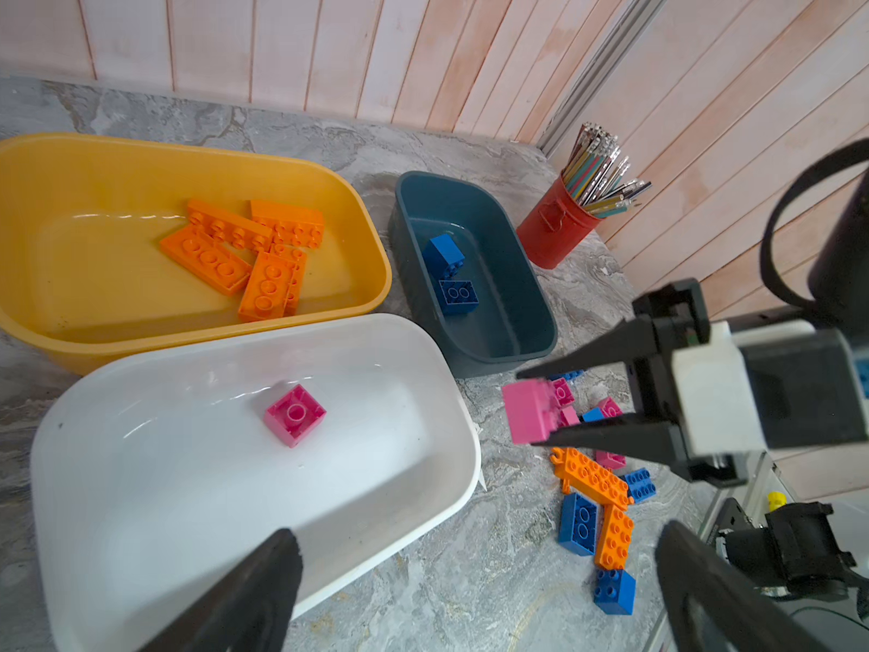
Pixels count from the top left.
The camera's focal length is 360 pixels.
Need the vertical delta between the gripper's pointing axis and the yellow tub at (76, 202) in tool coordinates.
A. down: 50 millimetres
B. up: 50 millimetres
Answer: B.
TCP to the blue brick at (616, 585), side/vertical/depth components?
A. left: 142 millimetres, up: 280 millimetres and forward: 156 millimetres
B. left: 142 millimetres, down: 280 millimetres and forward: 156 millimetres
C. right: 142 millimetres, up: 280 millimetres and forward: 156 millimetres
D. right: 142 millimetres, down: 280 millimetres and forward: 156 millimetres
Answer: D.
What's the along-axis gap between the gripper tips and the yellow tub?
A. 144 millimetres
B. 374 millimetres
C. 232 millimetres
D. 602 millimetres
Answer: C.
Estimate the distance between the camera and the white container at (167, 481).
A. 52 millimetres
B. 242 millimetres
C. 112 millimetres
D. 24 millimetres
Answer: B.
